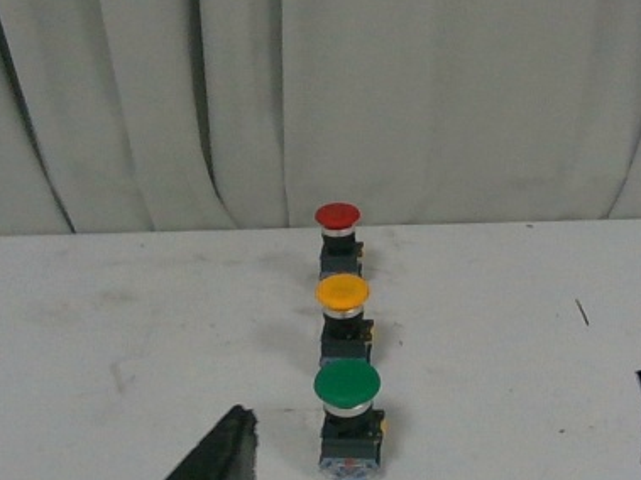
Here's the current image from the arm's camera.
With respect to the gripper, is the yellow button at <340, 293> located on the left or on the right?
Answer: left
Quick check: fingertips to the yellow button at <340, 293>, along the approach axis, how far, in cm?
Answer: 31.0 centimetres
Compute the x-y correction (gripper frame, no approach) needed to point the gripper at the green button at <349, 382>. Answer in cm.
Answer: 1.8 centimetres left, 18.4 centimetres down
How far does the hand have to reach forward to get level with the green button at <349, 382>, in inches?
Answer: 8.7 inches
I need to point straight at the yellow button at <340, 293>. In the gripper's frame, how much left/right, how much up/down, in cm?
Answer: 2.6 centimetres left, 18.0 centimetres down
